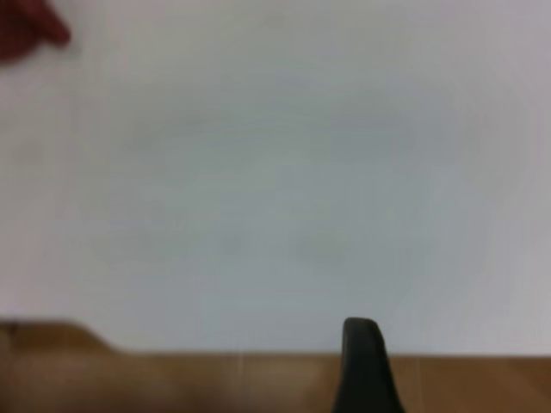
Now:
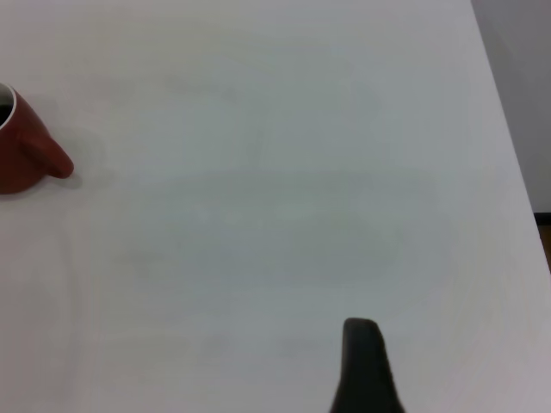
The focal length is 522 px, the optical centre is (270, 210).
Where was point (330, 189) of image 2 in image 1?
[365, 83]
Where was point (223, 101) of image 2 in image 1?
out of view
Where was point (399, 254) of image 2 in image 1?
[436, 159]
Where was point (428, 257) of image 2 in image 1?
[468, 164]
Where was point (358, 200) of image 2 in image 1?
[396, 97]
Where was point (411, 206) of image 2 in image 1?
[456, 105]
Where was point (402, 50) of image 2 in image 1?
out of view
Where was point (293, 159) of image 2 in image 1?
[326, 46]
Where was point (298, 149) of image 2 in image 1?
[332, 33]
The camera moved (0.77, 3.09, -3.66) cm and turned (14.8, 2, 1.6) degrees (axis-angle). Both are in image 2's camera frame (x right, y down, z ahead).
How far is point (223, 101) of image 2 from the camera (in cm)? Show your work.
In image 1: out of view, so can't triangulate
Estimated depth: about 60.5 cm
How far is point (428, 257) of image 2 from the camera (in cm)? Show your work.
In image 1: (468, 164)
Lens distortion: small
Without the rotation = (468, 164) rotated by (-14.8, -2, -1.6) degrees = (450, 294)
Parallax in y = 294 - 257 = 37 px
Pixels from centre = 294 - 210 = 84 px
Depth = (focal length * move down - pixels from centre * move ahead) / parallax = (522 * 3.09 - 84 * (-3.66)) / 37 = (1612.98 - (-307.44)) / 37 = 1920.42 / 37 = 51.9 cm
